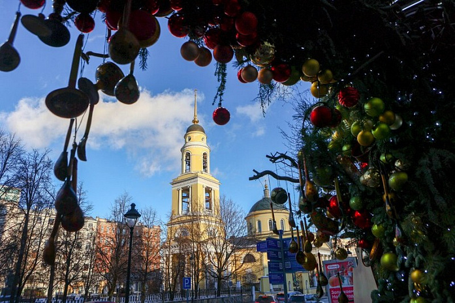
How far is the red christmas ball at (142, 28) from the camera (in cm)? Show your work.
Opposite edges: (141, 9), (141, 42)
Real span across the line of sight ~ 16.0 cm
Span in pixels = 42 - 9 = 33 px
Focal length ~ 310 px
Distance from the camera = focal length * real span / span in pixels = 310 * 16.0 / 33 = 150.3 cm
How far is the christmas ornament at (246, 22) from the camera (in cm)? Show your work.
Opposite edges: (246, 11), (246, 35)
Real span across the line of sight ~ 14.8 cm
Span in pixels = 35 - 11 = 24 px
Distance from the camera = focal length * real span / span in pixels = 310 * 14.8 / 24 = 191.2 cm
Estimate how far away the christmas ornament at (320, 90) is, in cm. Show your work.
Opposite edges: (310, 89), (328, 89)
Real span across the line of sight ~ 15.9 cm
Span in pixels = 328 - 310 = 18 px
Distance from the camera = focal length * real span / span in pixels = 310 * 15.9 / 18 = 273.8 cm
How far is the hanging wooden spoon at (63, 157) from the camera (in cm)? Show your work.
Opposite edges: (70, 120), (62, 181)
Real span across the line of sight ~ 24.8 cm
Span in pixels = sqrt((70 - 62)**2 + (181 - 120)**2) = 62 px
Distance from the camera = focal length * real span / span in pixels = 310 * 24.8 / 62 = 124.0 cm
